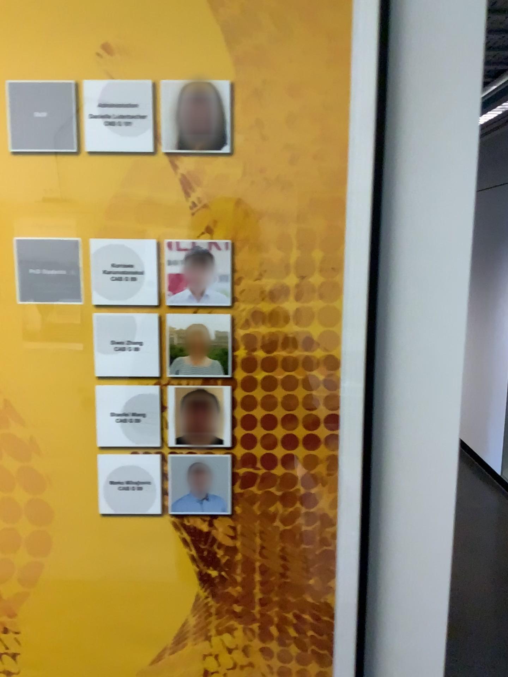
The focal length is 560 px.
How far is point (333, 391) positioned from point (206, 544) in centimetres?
25

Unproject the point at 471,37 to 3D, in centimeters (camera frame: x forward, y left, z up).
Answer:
(63, -25, 33)

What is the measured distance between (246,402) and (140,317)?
159 mm

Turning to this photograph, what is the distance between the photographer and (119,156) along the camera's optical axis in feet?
2.05

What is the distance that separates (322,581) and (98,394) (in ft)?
1.19

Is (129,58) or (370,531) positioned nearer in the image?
(129,58)

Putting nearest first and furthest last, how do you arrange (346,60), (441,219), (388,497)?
(346,60) → (441,219) → (388,497)

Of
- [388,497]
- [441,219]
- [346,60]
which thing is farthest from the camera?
[388,497]

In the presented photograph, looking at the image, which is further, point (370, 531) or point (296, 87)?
point (370, 531)

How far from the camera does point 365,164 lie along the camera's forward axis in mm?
625

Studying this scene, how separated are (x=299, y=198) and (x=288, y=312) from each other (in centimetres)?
13

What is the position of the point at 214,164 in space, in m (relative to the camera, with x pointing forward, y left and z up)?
(0.63, 0.04, 0.19)

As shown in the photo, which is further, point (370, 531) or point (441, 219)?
point (370, 531)

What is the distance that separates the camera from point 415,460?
2.28 feet

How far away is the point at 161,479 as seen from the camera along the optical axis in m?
0.68

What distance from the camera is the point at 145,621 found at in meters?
0.71

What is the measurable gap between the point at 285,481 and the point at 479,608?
2.50m

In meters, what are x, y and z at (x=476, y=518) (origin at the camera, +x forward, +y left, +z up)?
(3.42, -1.36, -1.14)

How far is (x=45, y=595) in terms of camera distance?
705mm

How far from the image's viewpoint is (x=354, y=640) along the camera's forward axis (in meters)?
0.73

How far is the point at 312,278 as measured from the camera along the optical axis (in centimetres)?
64

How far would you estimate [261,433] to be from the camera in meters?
0.67

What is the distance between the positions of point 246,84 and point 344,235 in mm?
197
